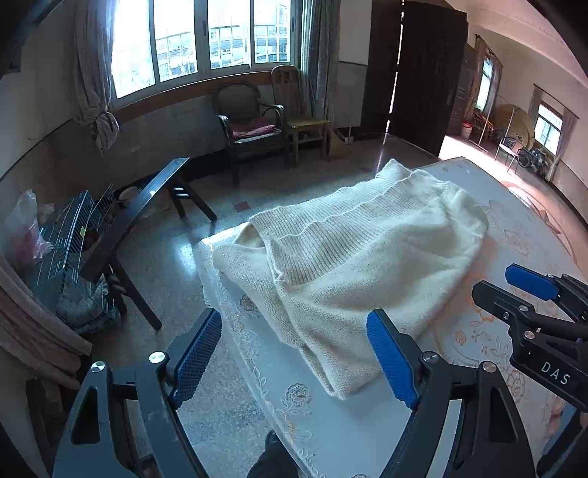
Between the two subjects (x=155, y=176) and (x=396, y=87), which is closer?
(x=155, y=176)

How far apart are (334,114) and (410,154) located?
111.2cm

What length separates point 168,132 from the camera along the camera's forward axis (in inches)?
66.26

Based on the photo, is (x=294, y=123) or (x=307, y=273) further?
(x=294, y=123)

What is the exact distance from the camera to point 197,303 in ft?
3.76

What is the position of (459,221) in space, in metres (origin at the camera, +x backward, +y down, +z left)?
(-0.353, -0.037, -0.316)

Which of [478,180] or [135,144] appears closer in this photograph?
[478,180]

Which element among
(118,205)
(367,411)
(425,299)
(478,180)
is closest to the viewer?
(367,411)

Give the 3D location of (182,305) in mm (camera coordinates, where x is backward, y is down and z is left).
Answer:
(-1131, 366, 622)

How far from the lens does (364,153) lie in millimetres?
2445

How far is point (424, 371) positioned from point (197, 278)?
1357mm

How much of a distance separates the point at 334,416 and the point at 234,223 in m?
1.49

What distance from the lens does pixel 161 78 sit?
1395 millimetres

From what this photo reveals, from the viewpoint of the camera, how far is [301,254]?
28.6 cm

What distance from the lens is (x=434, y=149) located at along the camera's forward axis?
102.49 inches

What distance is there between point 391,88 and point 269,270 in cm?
346.4

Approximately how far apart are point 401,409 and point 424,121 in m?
3.40

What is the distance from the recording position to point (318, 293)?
242mm

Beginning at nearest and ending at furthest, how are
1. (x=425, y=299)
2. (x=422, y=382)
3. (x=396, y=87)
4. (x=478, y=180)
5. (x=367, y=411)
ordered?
(x=422, y=382) → (x=367, y=411) → (x=425, y=299) → (x=478, y=180) → (x=396, y=87)

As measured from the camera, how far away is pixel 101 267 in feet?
2.40

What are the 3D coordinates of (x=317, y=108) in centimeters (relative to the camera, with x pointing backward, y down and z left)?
(-215.7, -140.5, -25.2)

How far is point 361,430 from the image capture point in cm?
16.5

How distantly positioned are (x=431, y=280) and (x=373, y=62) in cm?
308.1
